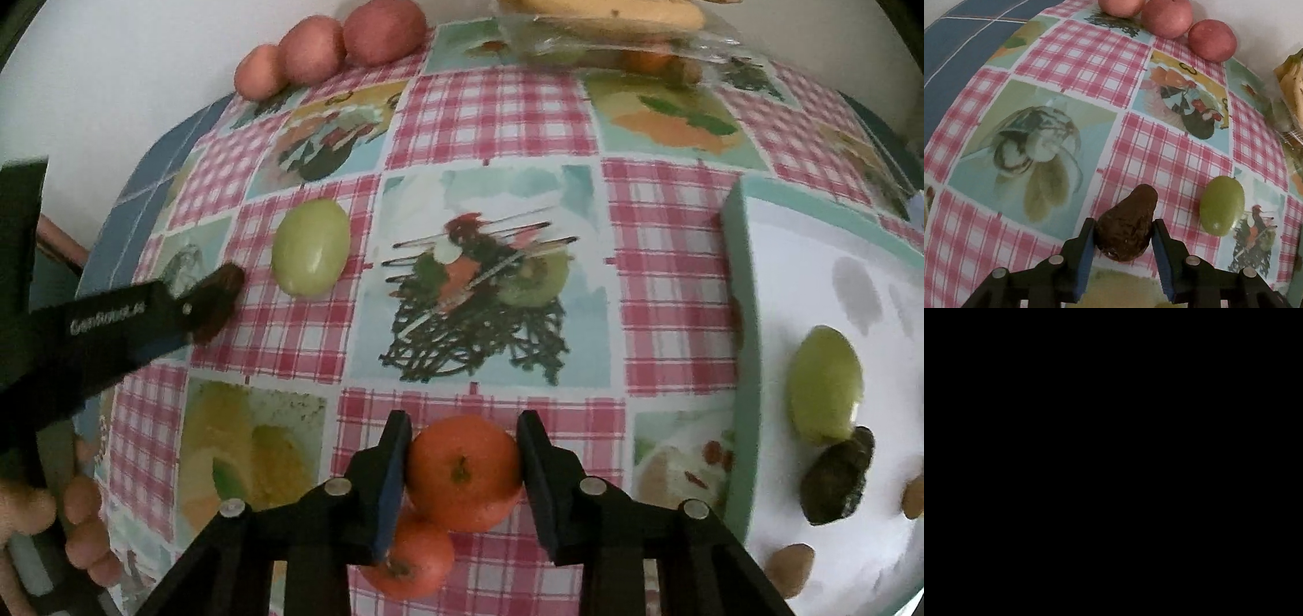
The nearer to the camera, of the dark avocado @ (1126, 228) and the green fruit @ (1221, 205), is the dark avocado.
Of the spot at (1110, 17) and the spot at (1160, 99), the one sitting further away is the spot at (1110, 17).
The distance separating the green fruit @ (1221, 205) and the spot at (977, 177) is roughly 192 millimeters.
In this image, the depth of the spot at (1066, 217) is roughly 132 millimeters.
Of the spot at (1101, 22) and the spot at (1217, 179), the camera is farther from the spot at (1101, 22).
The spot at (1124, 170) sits 156 millimeters from the camera.
